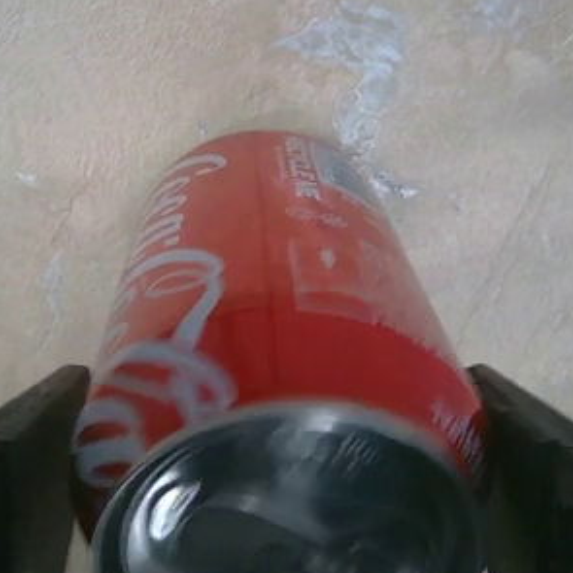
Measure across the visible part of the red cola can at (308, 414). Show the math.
Physical span: about 6.1 cm
Opposite edges: (83, 412), (485, 417)
Apparent span = sqrt((485 - 83)^2 + (417 - 412)^2) = 402 px
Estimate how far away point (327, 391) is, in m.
0.100
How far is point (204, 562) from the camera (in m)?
0.105
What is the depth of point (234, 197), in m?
0.150
